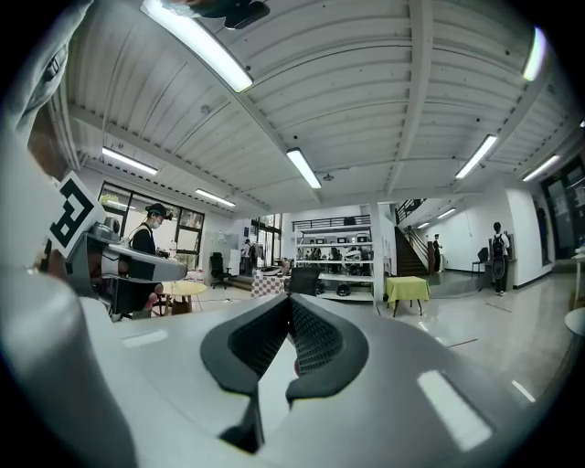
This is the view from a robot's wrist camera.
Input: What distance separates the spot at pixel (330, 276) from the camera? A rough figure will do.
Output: Approximately 339 cm.
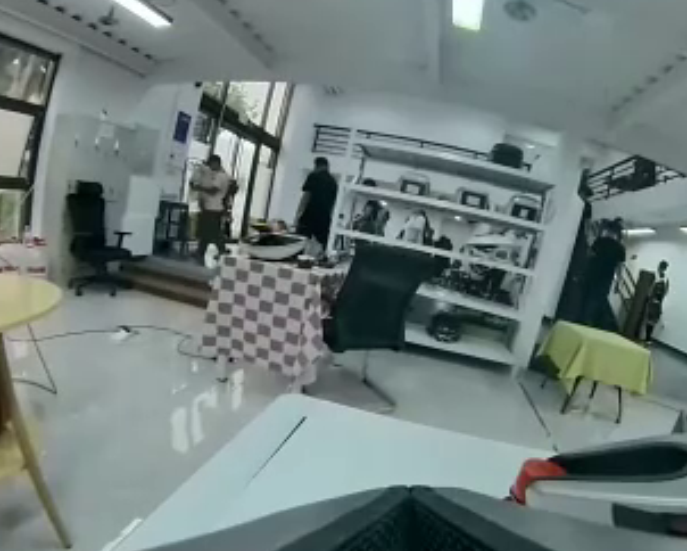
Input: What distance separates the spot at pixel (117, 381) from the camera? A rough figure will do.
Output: Approximately 191 cm.
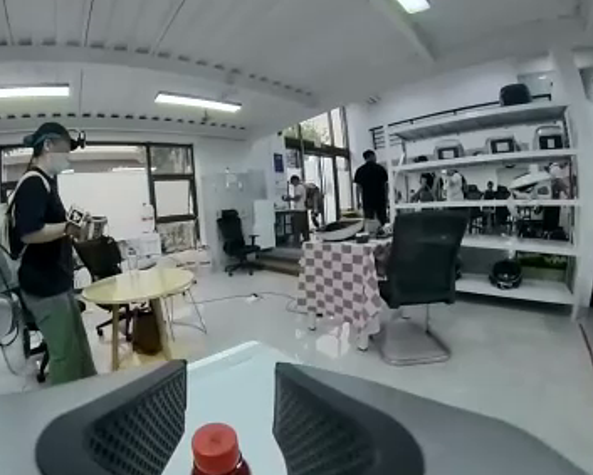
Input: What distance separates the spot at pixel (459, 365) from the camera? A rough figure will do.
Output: Approximately 154 cm.
